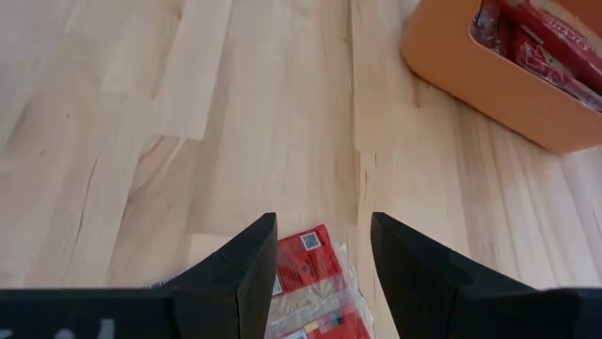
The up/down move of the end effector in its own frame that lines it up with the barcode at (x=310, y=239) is 3.2 inches down.
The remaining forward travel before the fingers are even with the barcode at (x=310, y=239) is 4.5 inches.
